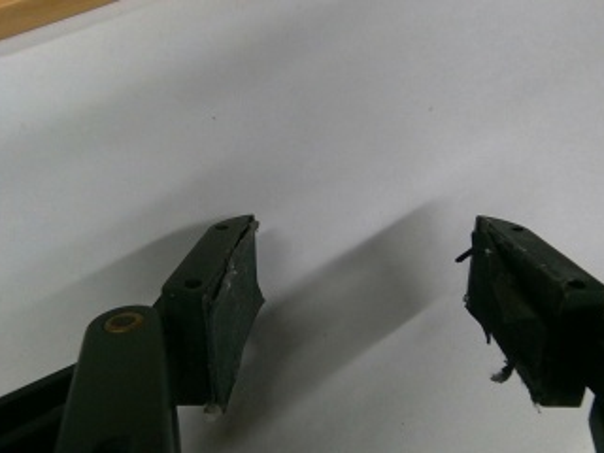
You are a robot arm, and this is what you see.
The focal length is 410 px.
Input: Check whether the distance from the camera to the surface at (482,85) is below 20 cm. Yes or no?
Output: Yes
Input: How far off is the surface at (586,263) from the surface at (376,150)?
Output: 7.3 cm
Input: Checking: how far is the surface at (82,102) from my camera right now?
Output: 10.3 cm
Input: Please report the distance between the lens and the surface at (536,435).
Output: 10.8 cm
